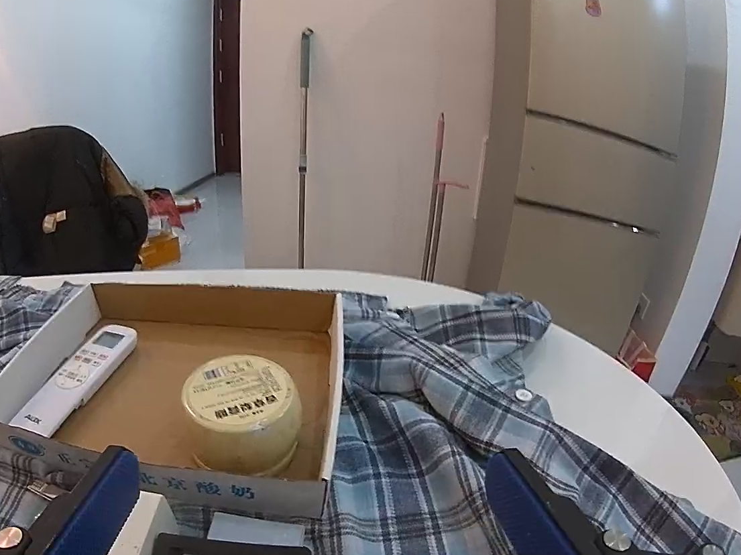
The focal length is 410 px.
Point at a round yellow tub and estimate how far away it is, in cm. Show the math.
Location: (241, 417)
Edges: (188, 414), (302, 414)
Size in pixels = 302 - 188 = 114 px
Physical size ≈ 6.3 cm
Distance from the camera = focal length * physical size / size in pixels = 410 * 6.3 / 114 = 22.7 cm
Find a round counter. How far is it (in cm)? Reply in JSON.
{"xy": [647, 420], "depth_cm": 27.0}
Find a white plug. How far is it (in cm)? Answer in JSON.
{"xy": [134, 537], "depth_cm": 15.2}
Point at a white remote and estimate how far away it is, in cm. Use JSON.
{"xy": [77, 377], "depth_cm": 27.7}
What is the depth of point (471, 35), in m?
1.11
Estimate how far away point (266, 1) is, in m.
1.18
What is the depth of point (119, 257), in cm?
141.0
